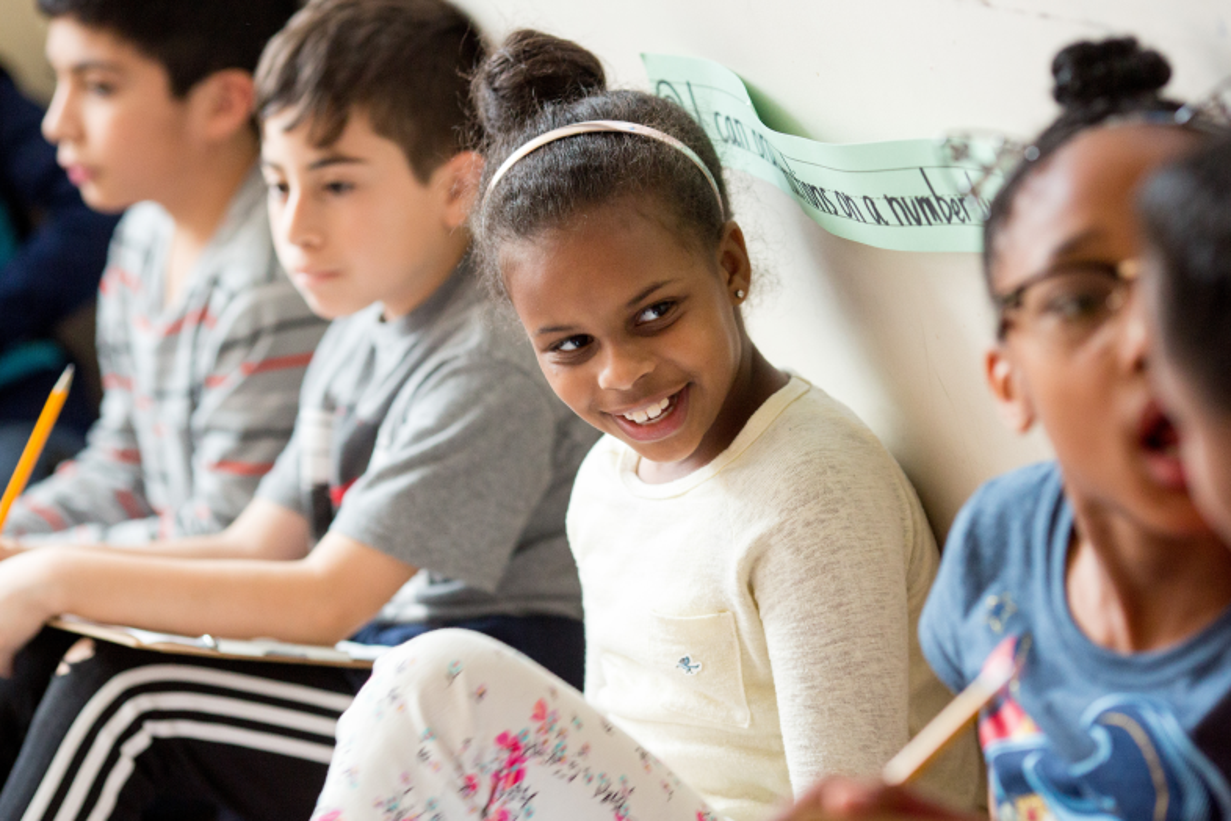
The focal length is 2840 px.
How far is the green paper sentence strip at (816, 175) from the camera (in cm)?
158.1
